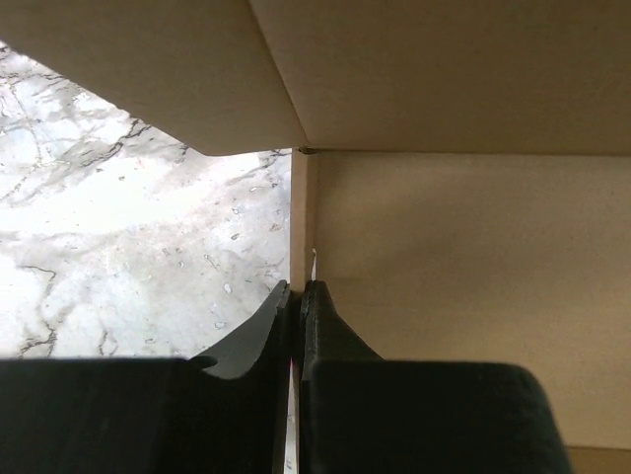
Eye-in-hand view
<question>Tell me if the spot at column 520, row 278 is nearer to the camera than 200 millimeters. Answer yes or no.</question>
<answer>Yes.</answer>
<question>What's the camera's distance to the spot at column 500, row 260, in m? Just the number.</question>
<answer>0.155</answer>
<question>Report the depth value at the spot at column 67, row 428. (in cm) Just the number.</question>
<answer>3.0</answer>
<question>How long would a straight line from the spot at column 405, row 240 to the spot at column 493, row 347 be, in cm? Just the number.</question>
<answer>5.9</answer>
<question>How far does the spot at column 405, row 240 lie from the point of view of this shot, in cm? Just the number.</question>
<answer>15.8</answer>
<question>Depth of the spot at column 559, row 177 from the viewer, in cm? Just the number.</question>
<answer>14.8</answer>
